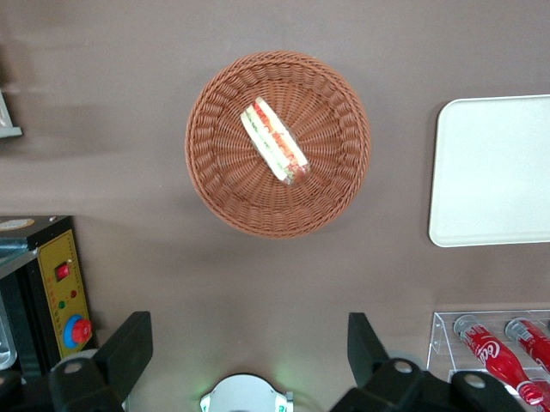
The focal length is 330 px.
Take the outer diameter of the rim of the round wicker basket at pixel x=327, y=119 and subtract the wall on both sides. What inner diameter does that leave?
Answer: 0.274 meters.
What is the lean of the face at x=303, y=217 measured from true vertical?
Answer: 38°.
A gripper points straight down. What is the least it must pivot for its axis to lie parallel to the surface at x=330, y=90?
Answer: 25°.
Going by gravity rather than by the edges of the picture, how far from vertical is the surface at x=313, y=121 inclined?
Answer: 87°.
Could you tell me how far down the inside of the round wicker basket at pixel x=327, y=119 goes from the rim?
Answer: 0.044 meters.
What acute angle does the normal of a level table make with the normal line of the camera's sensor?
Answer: 16°.
